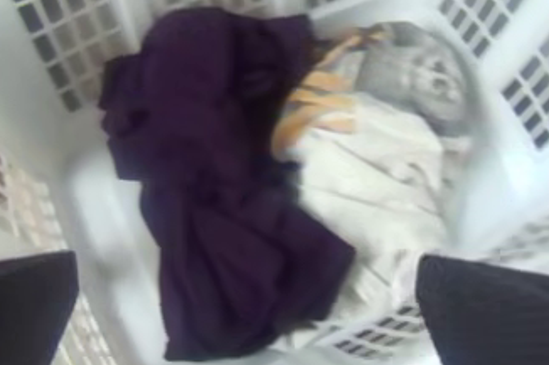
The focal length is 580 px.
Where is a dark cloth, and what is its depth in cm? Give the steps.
Position in the image: (192, 96)
Edges: (194, 9), (258, 350)
Size in pixels = √((258 - 194)² + (350 - 9)²) = 347 px
Physical size ≈ 29.9 cm
Distance from the camera = focal length × physical size / size in pixels = 580 × 29.9 / 347 = 50.0 cm
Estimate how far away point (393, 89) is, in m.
0.54
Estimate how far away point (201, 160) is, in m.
0.49
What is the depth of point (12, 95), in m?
0.48
